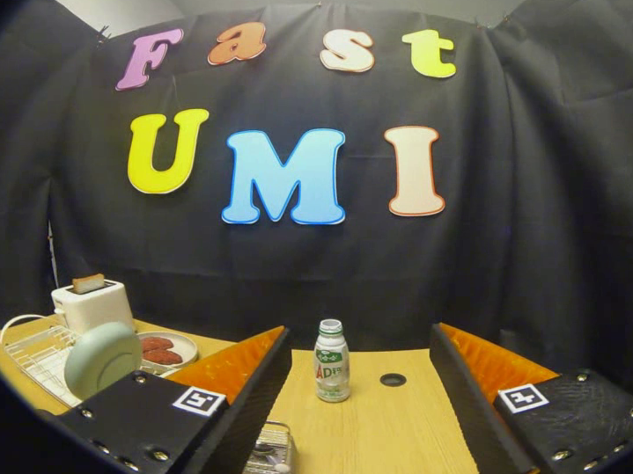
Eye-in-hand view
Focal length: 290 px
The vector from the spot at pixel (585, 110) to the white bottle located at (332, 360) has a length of 34 in.
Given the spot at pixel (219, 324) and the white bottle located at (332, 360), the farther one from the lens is the spot at pixel (219, 324).
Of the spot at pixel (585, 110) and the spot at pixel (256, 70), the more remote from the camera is the spot at pixel (256, 70).
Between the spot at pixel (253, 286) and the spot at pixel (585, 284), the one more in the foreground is the spot at pixel (585, 284).
